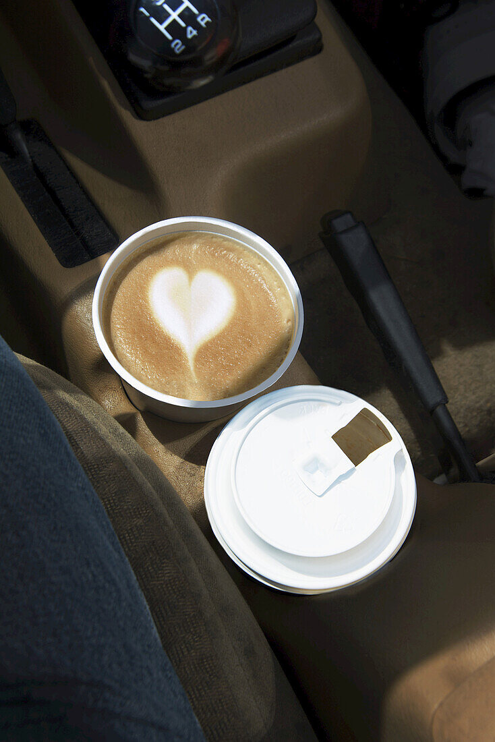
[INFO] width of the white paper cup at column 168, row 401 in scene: 9.1cm.
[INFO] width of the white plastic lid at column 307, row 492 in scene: 8.9cm.
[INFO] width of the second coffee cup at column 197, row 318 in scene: 8.9cm.
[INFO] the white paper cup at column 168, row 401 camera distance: 28.5cm.
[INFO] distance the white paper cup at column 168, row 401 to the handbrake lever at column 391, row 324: 15.0cm.
